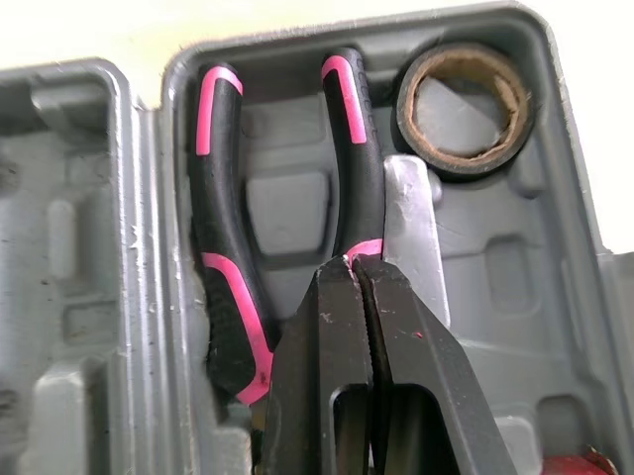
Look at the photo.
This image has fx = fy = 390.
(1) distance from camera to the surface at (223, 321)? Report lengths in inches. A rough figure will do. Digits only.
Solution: 4
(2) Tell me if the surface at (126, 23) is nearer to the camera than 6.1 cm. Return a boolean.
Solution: False
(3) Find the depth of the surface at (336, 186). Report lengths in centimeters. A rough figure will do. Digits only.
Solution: 12
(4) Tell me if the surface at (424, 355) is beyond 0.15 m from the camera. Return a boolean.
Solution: False
